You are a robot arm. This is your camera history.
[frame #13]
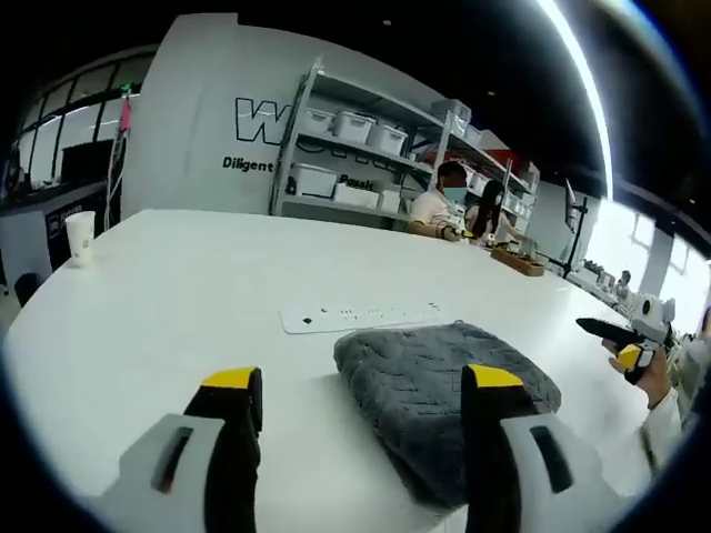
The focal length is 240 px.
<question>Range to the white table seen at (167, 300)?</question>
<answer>22.0 centimeters</answer>
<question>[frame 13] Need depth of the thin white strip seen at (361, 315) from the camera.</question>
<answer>31.5 centimeters</answer>
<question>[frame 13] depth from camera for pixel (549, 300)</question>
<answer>62.0 centimeters</answer>
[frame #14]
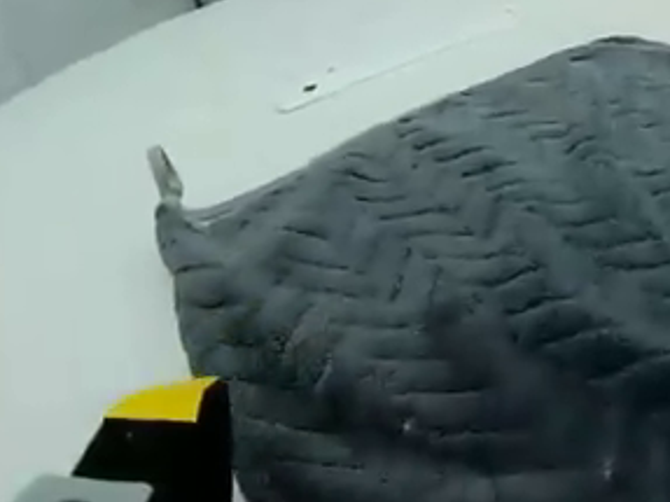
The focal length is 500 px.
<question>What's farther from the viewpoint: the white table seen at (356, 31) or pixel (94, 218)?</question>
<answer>The white table seen at (356, 31)</answer>
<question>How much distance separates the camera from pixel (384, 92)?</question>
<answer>34.6 centimeters</answer>
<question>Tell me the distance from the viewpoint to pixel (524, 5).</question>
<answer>43.8 centimeters</answer>
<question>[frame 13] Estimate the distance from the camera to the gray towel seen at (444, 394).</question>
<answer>14.5 centimeters</answer>
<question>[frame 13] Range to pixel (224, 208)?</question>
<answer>204.8 centimeters</answer>
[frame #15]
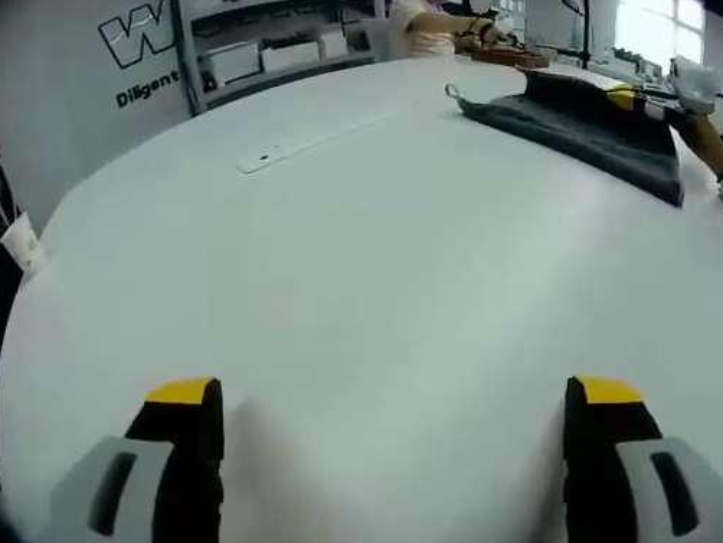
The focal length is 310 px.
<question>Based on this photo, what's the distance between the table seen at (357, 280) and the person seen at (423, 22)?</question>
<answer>138.7 centimeters</answer>
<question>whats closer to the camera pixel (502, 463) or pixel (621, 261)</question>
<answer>Pixel (502, 463)</answer>
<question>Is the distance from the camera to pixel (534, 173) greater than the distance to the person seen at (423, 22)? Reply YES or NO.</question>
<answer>NO</answer>
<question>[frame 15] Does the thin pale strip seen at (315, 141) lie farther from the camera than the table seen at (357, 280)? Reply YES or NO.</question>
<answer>YES</answer>
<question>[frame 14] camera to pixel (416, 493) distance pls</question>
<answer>12.3 centimeters</answer>
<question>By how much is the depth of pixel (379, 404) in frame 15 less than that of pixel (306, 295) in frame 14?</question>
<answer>5.7 centimeters</answer>
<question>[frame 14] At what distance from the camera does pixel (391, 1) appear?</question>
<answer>55.1 centimeters</answer>
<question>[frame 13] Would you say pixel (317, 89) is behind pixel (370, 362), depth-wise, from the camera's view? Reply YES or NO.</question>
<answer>YES</answer>
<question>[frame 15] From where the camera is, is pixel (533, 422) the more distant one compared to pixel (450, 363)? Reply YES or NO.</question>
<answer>NO</answer>
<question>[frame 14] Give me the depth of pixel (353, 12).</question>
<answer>53.6 centimeters</answer>
